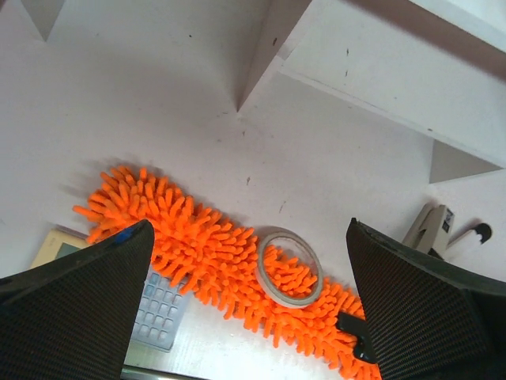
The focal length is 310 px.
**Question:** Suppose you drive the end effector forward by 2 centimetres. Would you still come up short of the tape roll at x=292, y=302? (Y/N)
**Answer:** Y.

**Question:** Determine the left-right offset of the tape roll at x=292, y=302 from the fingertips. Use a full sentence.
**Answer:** Compared with the fingertips, the tape roll at x=292, y=302 sits off to the side by 4.5 centimetres right.

